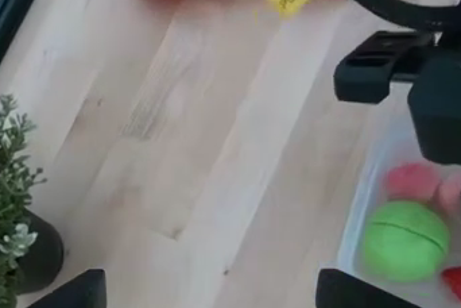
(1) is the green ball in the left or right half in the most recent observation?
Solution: Right
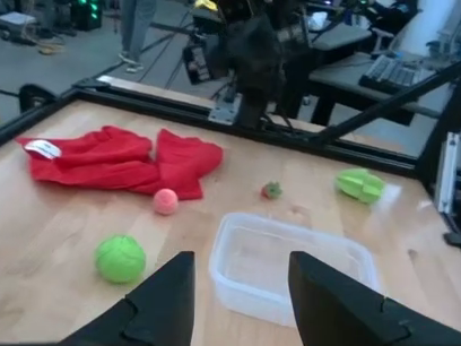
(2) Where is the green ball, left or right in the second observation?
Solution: Left
